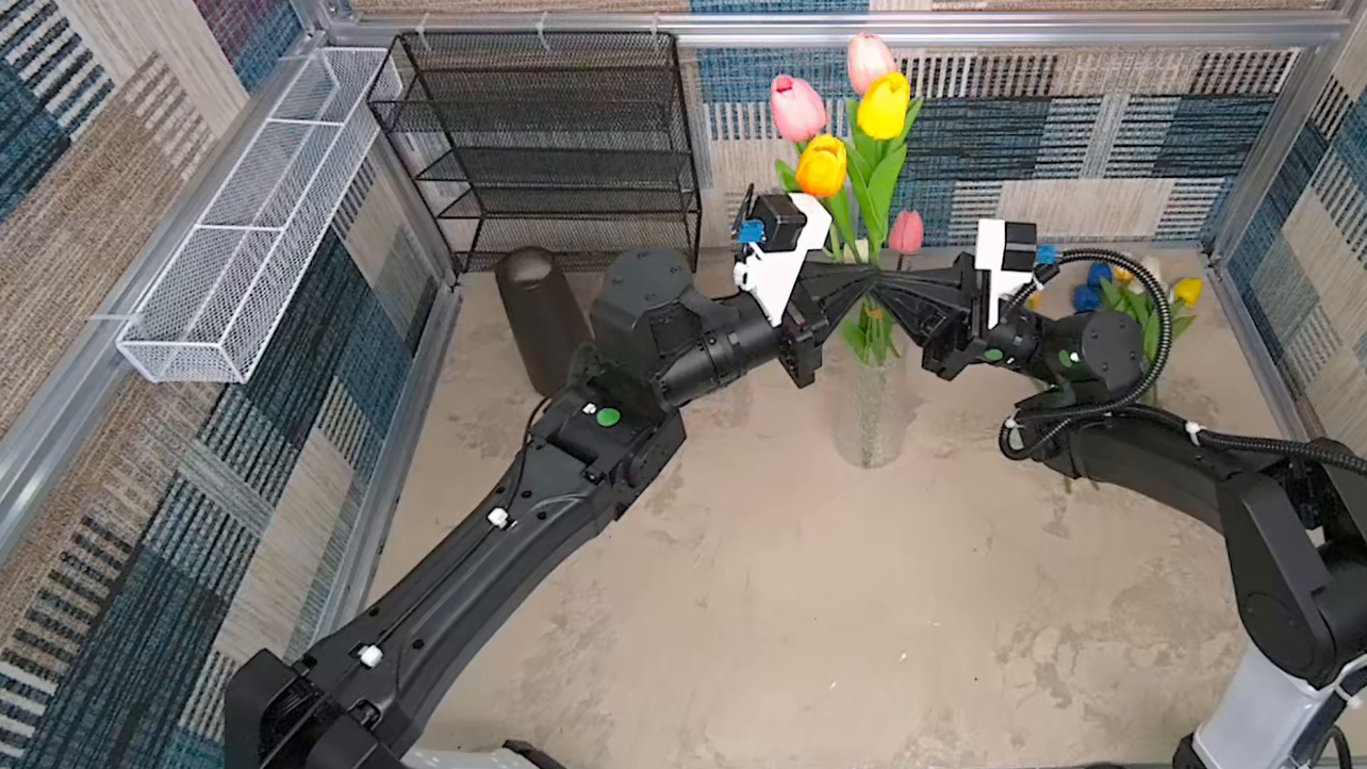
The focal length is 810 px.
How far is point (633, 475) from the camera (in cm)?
54.3
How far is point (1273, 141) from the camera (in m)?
1.11
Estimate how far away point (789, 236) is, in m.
0.55
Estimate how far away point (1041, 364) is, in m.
0.71
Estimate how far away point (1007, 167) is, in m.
1.18
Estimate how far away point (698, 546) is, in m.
0.94
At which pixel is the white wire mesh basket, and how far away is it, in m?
(206, 310), 0.714 m
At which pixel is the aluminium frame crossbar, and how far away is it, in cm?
(1318, 29), 99.2 cm
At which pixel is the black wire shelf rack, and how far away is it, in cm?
(573, 147), 113.0 cm
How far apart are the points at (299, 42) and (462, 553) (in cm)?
75.1
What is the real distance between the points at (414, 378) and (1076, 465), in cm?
92.0
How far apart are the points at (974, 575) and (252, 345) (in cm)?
75.1
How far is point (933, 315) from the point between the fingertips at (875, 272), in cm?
8.4
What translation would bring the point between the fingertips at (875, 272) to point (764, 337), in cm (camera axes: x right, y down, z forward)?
-8.6, 5.2, -5.7
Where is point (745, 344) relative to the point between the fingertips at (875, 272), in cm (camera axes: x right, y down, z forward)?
-10.0, 5.7, -6.2
